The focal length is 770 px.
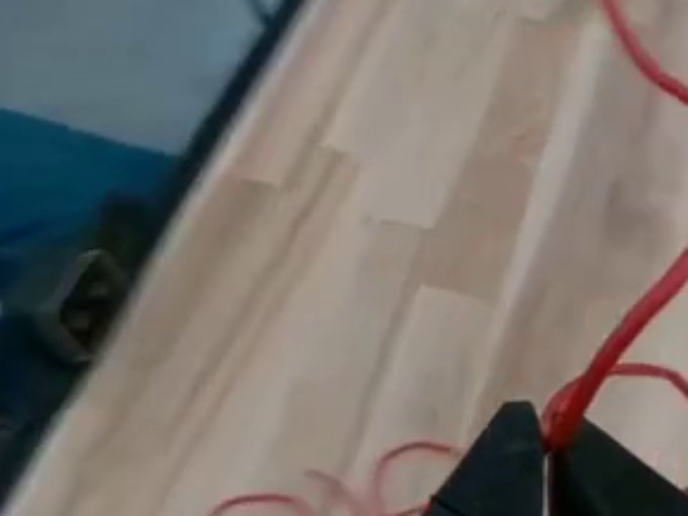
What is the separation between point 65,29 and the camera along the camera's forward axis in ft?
5.515

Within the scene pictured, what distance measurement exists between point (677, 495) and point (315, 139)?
42.2cm

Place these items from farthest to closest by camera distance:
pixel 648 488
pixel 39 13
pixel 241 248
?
pixel 39 13 > pixel 241 248 > pixel 648 488

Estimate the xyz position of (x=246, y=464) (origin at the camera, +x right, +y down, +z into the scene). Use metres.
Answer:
(-0.044, 0.098, 0.369)

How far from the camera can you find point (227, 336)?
0.408 meters

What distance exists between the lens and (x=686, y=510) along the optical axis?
6.7 centimetres

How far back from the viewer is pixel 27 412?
1.290ft

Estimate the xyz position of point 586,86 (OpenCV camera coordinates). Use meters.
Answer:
(0.159, -0.112, 0.491)

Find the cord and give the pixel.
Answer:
(570, 412)

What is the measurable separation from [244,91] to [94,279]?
0.175 metres

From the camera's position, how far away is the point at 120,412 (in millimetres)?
389

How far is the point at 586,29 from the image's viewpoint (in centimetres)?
52.1

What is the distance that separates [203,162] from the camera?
0.475 metres

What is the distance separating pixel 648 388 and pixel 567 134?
0.174 m

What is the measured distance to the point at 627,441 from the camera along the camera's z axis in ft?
1.171

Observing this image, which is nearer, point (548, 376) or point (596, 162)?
point (548, 376)

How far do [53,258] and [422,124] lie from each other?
0.734 feet

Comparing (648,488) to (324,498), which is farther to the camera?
(324,498)
